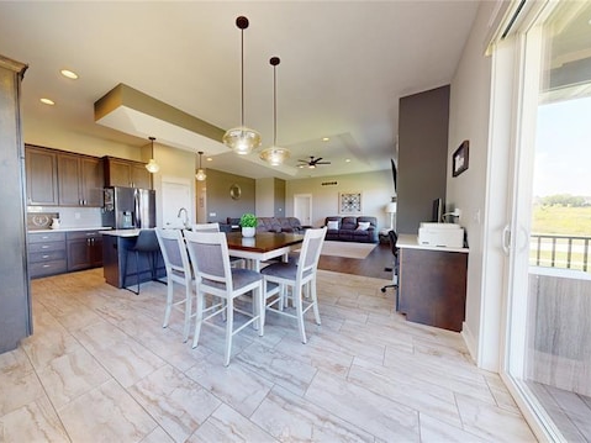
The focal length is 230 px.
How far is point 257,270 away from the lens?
2.09 m

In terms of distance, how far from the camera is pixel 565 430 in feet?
4.29

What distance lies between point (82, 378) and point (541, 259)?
2888 mm

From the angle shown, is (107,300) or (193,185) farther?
(193,185)

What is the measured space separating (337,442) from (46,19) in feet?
11.6

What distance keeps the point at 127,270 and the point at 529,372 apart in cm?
403

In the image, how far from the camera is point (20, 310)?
1482 millimetres

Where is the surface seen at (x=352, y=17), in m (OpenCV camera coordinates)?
(0.41, -1.67, 2.01)

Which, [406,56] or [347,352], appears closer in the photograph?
[347,352]

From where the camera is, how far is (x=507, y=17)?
1487 mm

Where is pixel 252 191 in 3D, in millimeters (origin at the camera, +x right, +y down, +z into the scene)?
(-2076, -1273, 9830)

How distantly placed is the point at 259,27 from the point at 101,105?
2487 millimetres

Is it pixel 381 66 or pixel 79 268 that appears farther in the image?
pixel 79 268

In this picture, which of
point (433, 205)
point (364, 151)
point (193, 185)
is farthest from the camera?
point (364, 151)

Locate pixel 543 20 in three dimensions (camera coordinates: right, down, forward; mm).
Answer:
(1326, -1117, 1541)

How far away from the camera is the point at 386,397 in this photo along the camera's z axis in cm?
144

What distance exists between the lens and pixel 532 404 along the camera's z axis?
1441 mm

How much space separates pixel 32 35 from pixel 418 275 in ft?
13.6

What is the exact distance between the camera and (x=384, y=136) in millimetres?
5265

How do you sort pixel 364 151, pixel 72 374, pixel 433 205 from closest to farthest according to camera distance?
pixel 72 374 < pixel 433 205 < pixel 364 151

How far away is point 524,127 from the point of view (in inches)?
63.4

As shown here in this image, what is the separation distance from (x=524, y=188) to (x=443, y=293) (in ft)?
3.62

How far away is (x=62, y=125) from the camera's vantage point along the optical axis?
11.3ft
